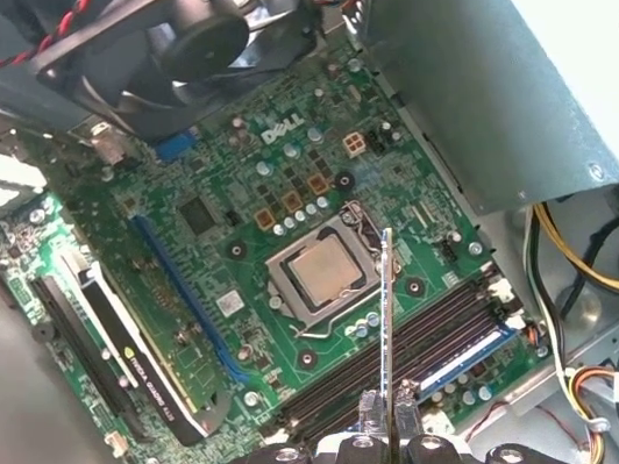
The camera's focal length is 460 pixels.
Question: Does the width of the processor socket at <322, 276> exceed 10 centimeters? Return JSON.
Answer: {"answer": false}

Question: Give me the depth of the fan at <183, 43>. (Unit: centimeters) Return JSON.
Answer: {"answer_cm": 16.1}

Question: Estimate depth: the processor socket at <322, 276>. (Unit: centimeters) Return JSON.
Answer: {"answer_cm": 26.5}

